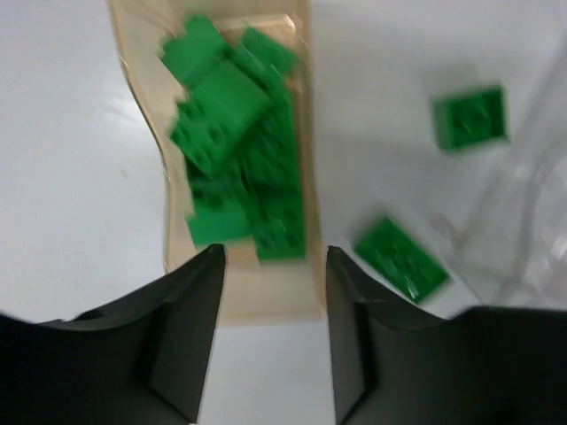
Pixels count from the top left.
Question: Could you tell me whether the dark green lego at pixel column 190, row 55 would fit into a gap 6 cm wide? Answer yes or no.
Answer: yes

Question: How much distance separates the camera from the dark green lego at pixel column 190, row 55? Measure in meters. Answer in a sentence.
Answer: The camera is separated from the dark green lego at pixel column 190, row 55 by 0.170 m.

